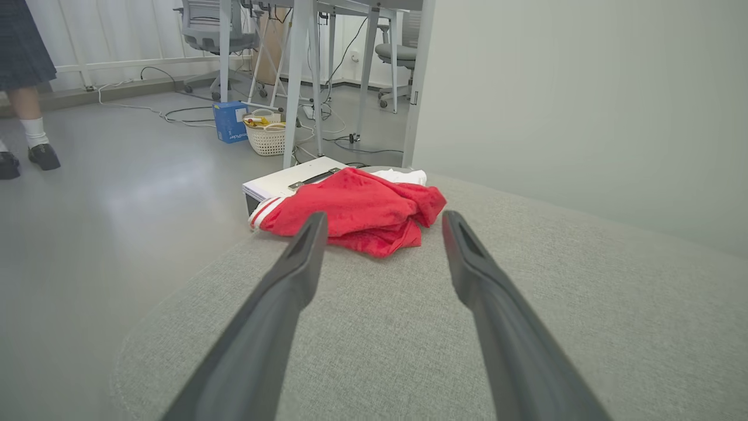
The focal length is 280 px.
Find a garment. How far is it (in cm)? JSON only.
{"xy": [375, 208], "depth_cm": 30.9}
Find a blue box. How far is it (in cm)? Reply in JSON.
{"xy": [229, 111], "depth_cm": 150.3}
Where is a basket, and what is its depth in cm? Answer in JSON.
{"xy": [266, 136], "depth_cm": 138.5}
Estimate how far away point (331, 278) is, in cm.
29.1
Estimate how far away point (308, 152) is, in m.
1.509
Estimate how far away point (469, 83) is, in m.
0.661
